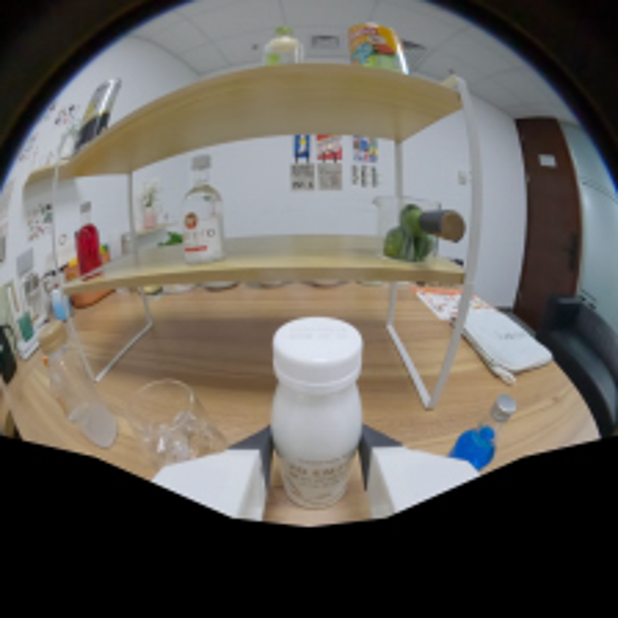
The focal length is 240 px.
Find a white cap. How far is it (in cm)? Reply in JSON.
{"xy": [313, 354], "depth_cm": 8.9}
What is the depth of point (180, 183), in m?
1.603
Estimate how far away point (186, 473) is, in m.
0.064
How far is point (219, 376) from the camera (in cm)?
29.9
